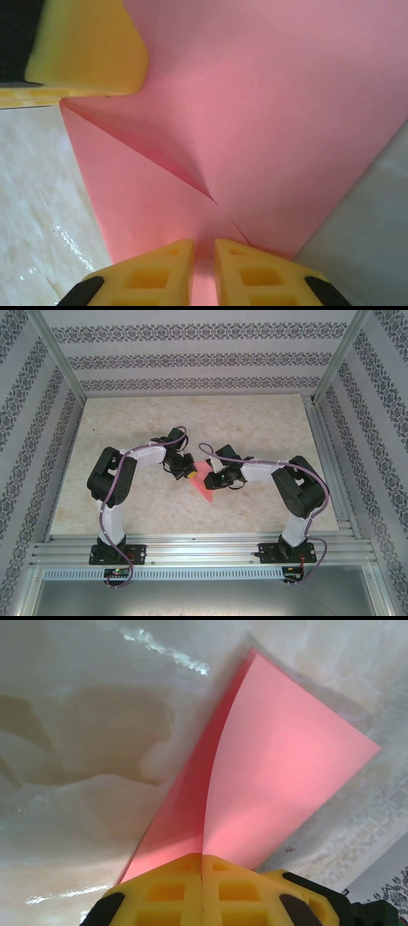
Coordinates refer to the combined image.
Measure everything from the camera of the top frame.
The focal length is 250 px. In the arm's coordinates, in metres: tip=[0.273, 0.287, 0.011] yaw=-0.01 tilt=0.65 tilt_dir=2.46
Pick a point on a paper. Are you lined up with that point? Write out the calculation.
Paper: pixel (287, 115)
Spot straight below the gripper: (206, 249)
Gap right in the picture: about 0.030 m
Gap up in the picture: about 0.047 m
Picture right, in the arm's axes = (cos(yaw), sin(yaw)) = (cos(-0.01), sin(-0.01)) = (1.000, -0.010)
Picture up, in the arm's axes = (-sin(yaw), cos(yaw)) = (0.010, 1.000)
Move = gap right * picture right + gap up * picture up = 0.030 * (1.000, -0.010) + 0.047 * (0.010, 1.000) = (0.030, 0.047) m
New position = tip + move = (0.273, 0.287) + (0.030, 0.047) = (0.303, 0.334) m
Length of the move = sqrt(0.030^2 + 0.047^2) = 0.056 m
Lined up (within 0.02 m)? 0.056 >= 0.02, so no
